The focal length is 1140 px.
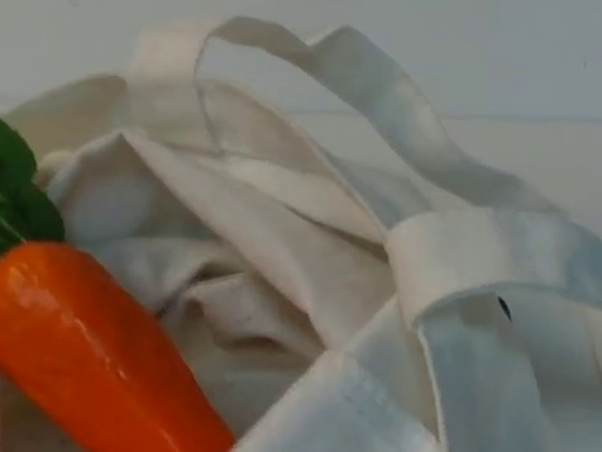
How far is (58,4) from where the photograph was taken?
1.787ft

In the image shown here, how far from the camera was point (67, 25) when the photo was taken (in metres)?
0.551

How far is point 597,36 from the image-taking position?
0.539 metres

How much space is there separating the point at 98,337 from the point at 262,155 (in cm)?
8.0

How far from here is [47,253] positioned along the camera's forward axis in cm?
31.0

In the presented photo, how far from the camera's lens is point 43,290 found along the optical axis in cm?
30.2

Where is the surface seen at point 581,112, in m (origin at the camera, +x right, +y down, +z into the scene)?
(0.137, -0.056, 0.558)

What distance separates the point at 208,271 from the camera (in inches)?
14.20

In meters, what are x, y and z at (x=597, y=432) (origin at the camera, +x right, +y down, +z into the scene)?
(0.094, 0.065, 0.353)

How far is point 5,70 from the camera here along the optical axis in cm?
56.7

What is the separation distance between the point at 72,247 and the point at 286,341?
7.0 centimetres

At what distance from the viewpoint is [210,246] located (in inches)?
14.09

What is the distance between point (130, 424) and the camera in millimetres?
296

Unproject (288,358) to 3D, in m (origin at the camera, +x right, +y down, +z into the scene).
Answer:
(-0.004, 0.043, 0.366)
